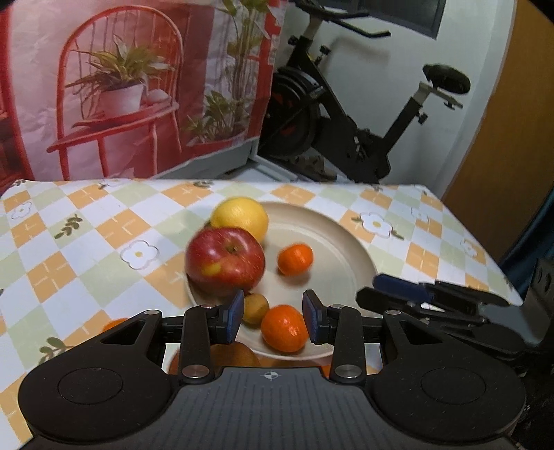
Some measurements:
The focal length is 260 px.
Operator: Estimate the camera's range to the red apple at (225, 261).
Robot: About 0.196 metres.
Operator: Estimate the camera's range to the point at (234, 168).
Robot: About 1.260 metres.
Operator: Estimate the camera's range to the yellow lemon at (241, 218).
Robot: About 0.246 metres.
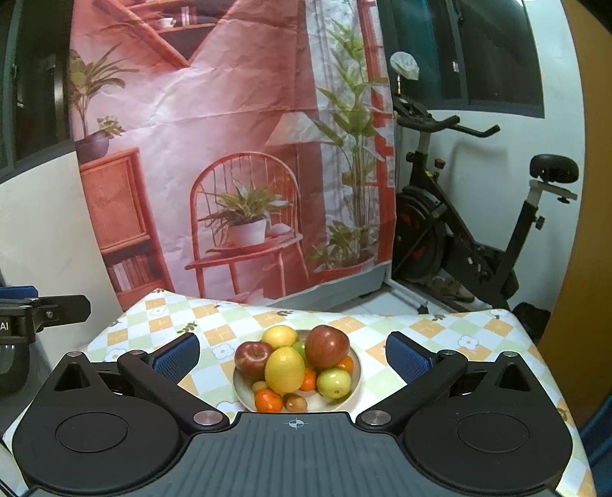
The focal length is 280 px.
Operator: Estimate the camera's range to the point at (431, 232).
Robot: About 1.210 metres.
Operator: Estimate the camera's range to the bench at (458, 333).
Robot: About 0.457 metres.
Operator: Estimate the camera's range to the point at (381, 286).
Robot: About 1.496 metres.
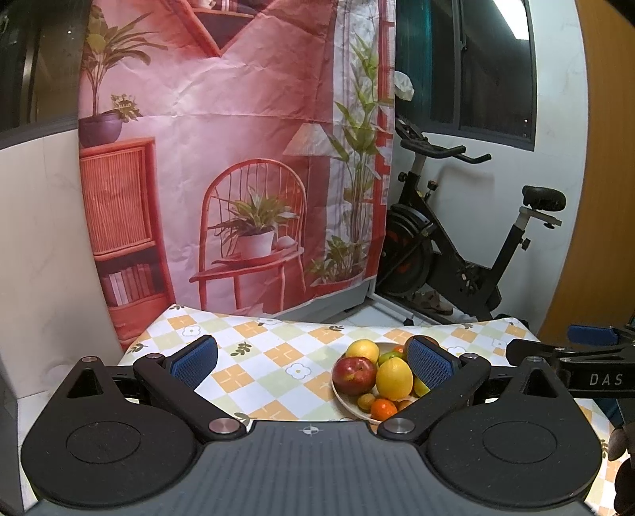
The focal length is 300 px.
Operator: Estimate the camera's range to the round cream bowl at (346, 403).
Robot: About 0.412 metres.
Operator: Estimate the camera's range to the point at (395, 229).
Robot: About 1.471 metres.
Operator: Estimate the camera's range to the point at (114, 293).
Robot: About 0.700 metres.
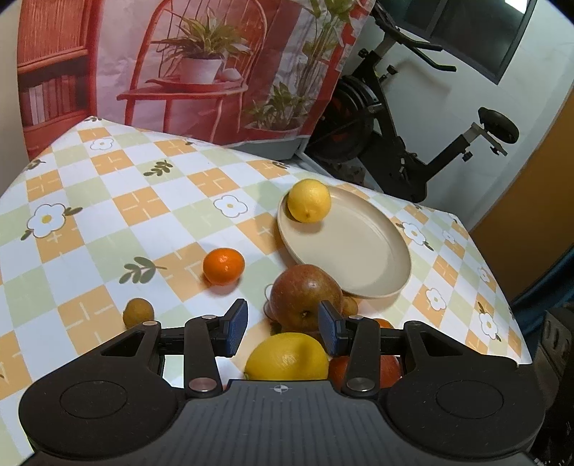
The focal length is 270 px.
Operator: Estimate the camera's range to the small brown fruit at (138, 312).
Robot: About 0.190 metres.
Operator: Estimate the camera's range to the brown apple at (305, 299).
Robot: About 0.217 metres.
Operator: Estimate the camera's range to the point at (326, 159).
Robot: About 1.439 metres.
